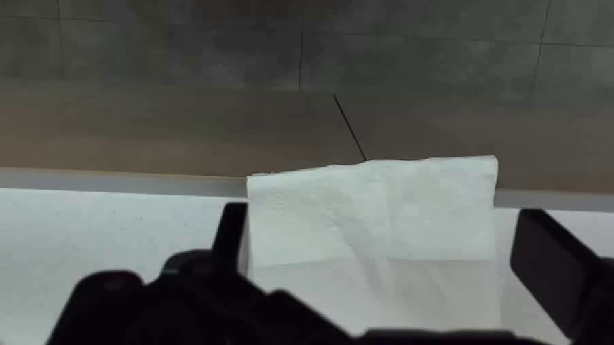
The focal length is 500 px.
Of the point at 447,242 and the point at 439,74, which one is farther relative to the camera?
the point at 439,74

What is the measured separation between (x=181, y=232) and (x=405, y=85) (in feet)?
3.212

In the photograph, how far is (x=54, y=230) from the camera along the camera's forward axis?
1.446ft

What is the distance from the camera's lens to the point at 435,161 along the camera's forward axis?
1.379 ft

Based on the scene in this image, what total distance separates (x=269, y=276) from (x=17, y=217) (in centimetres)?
23.1

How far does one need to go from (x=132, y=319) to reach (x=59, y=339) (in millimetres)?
13

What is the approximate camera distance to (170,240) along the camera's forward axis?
44.7cm

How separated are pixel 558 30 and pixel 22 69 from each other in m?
1.358

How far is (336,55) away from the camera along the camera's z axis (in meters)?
1.270

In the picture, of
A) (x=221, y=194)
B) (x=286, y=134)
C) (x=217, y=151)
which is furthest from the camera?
(x=286, y=134)

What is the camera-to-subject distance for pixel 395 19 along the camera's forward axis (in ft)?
4.096

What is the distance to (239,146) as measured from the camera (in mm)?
564

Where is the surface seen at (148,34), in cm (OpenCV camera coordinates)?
(-39.5, -34.4, 122.8)

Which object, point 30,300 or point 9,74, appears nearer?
point 30,300

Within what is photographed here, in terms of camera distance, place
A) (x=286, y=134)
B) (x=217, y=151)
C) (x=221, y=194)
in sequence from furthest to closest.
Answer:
(x=286, y=134)
(x=217, y=151)
(x=221, y=194)

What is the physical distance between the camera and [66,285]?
458 mm

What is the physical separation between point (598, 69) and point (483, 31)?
1.071ft

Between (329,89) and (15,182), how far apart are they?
950 millimetres

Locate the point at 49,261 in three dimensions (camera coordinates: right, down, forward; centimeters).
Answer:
(-23.7, 8.2, 45.0)

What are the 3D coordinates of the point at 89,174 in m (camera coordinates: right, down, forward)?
(-0.195, 0.002, 0.441)

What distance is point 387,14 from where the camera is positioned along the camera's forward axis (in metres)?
1.243

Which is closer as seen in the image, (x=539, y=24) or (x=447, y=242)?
(x=447, y=242)

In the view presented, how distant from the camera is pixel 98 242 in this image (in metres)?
0.445
